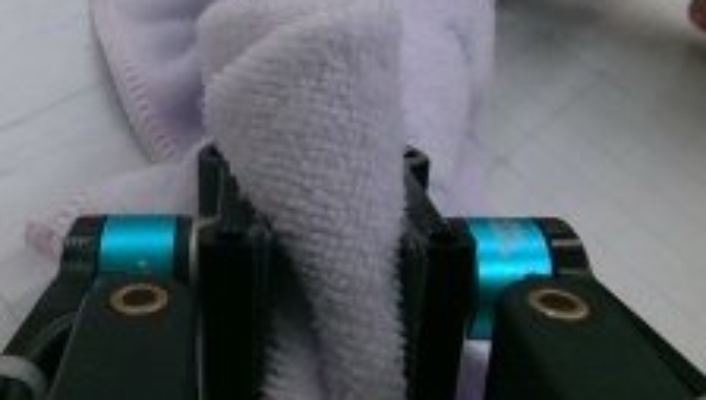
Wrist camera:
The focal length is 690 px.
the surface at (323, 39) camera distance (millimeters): 87
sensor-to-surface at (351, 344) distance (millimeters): 89
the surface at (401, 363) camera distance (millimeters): 90
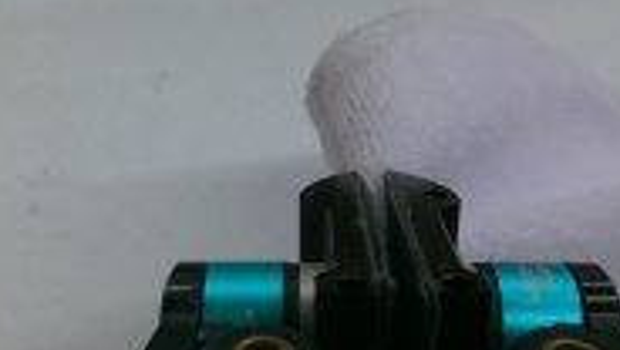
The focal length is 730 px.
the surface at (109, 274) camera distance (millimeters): 174
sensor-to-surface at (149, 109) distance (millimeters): 214
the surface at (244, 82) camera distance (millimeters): 230
